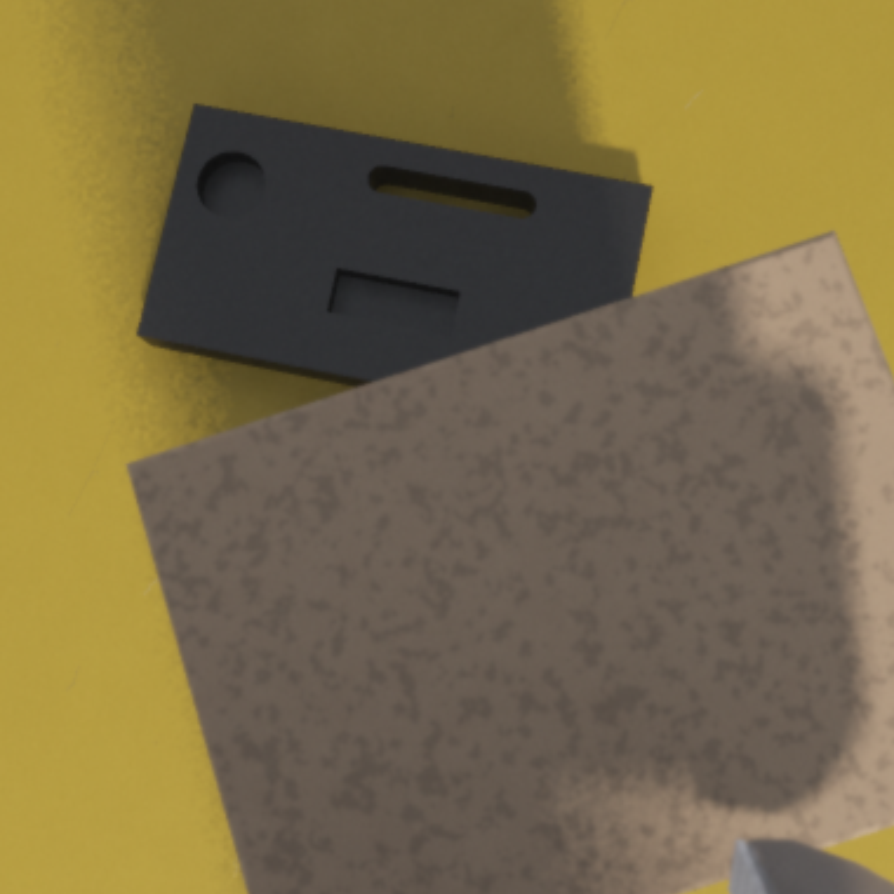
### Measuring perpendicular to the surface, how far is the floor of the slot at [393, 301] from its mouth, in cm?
0.7

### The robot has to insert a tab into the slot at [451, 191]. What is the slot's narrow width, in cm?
0.9

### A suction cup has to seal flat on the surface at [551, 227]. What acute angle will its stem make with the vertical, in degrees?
0

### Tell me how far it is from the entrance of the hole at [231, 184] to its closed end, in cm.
0.8

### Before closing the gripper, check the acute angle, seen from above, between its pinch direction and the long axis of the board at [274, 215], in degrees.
12

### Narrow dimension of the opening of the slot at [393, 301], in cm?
1.4

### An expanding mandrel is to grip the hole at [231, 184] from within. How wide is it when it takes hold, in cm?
2.2

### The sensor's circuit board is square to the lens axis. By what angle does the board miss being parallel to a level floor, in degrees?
8

